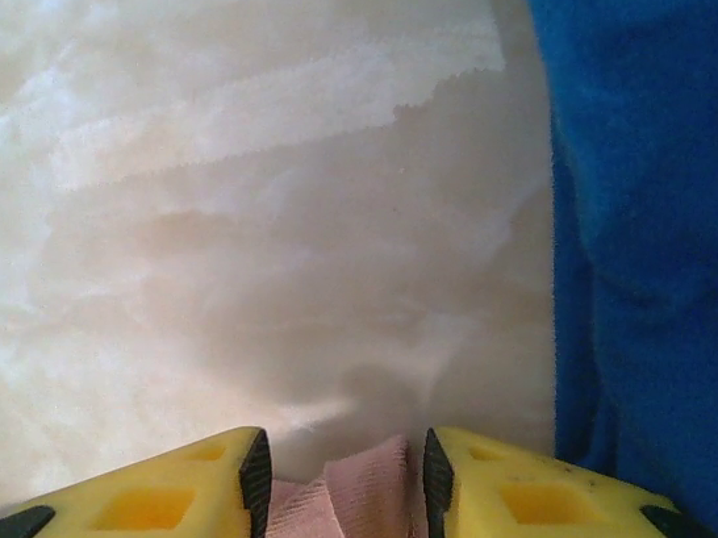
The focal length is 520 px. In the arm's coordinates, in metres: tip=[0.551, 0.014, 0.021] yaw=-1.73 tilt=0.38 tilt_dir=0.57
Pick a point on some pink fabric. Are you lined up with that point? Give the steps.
Pink fabric: pixel (349, 517)
Where the gripper would land: (348, 452)
Gap right in the image: about 0.003 m
Gap up in the image: about -0.005 m
Image right, in the arm's axes = (cos(yaw), sin(yaw)) = (cos(-1.73), sin(-1.73)) = (-0.159, -0.987)
Image up, in the arm's axes = (-sin(yaw), cos(yaw)) = (0.987, -0.159)
Move = gap right * image right + gap up * image up = 0.003 * (-0.159, -0.987) + (-0.005) * (0.987, -0.159) = (-0.005, -0.002) m
Goal = tip + move = (0.551, 0.014) + (-0.005, -0.002) = (0.546, 0.012) m
Length of the move = sqrt((-0.005)^2 + (-0.002)^2) = 0.005 m
Lined up (within 0.02 m)? 0.005 < 0.02, so yes
